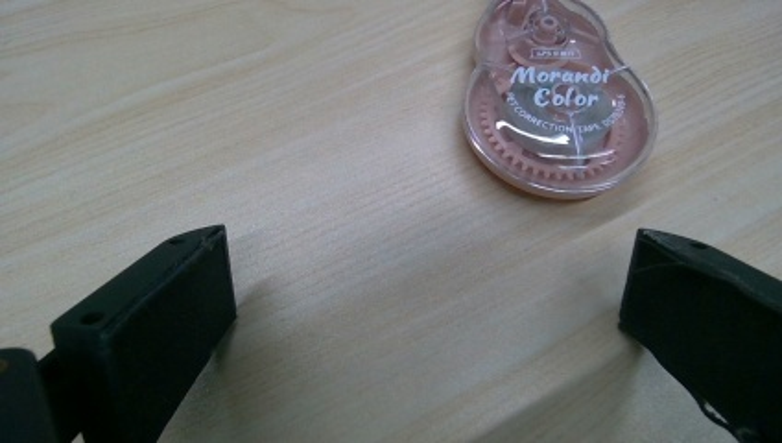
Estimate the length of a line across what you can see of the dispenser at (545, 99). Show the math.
Physical size ~ 5.3 cm
Edges: (463, 99), (651, 99)
Size in pixels = 651 - 463 = 188 px
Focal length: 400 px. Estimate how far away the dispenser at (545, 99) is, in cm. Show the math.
Depth = focal length * physical size / size in pixels = 400 * 5.3 / 188 = 11.3 cm
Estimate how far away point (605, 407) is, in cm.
8.9
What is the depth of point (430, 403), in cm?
8.9
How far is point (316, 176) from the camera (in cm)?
11.5
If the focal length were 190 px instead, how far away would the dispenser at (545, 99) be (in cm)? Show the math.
Depth = focal length * physical size / size in pixels = 190 * 5.3 / 188 = 5.4 cm
